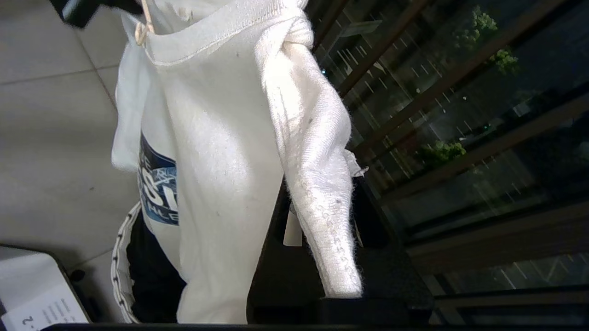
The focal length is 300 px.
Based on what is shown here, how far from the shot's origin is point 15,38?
37.10 inches

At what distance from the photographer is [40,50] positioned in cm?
96.0

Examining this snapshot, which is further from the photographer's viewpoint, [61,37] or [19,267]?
[61,37]

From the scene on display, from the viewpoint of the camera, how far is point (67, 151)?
853 millimetres

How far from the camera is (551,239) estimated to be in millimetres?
451

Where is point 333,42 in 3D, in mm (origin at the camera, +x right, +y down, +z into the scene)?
(82, -273, 653)

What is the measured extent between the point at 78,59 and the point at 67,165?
1.354ft

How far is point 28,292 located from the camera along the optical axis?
1.695 feet

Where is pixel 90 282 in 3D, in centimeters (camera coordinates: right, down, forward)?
(-50.8, 28.9, 72.0)

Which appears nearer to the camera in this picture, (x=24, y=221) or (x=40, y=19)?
(x=24, y=221)

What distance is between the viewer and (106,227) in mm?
796

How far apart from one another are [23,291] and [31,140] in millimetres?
506

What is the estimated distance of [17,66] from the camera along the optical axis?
0.907 metres

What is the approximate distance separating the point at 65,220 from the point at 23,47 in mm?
615

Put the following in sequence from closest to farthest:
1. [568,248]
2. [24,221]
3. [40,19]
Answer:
[568,248] → [24,221] → [40,19]

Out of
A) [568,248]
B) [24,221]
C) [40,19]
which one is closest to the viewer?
[568,248]

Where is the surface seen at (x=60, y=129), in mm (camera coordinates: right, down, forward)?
(-703, -107, 873)

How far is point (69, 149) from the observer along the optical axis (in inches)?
33.75

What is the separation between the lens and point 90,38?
105.4 centimetres

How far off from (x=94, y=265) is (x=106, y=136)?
39.6cm

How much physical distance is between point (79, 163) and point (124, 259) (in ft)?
1.542

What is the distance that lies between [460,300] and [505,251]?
0.153m

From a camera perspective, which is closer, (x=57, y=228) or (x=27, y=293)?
(x=27, y=293)
